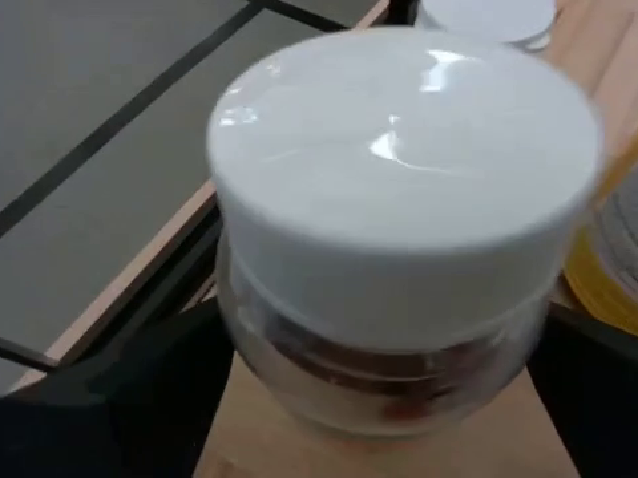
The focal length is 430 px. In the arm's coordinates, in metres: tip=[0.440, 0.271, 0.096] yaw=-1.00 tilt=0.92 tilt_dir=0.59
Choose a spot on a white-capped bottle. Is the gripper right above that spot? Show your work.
White-capped bottle: at (398, 226)
Spot straight below the gripper: (387, 317)
Gap right in the picture ≈ -0.002 m
Gap up in the picture ≈ -0.012 m (measured parallel to the ground, though from here the point appears above the landing spot)
Picture right, in the arm's axes = (cos(yaw), sin(yaw)) = (cos(-1.00), sin(-1.00)) = (0.540, -0.841)
Picture up, in the arm's axes = (-sin(yaw), cos(yaw)) = (0.841, 0.540)
Move = gap right × picture right + gap up × picture up = -0.002 × (0.540, -0.841) + (-0.012) × (0.841, 0.540) = (-0.011, -0.005) m
New position = tip + move = (0.440, 0.271) + (-0.011, -0.005) = (0.429, 0.266) m
Distance to move = √((-0.011)² + (-0.005)²) = 0.012 m
Lined up (within 0.02 m)? 0.012 < 0.02, so yes
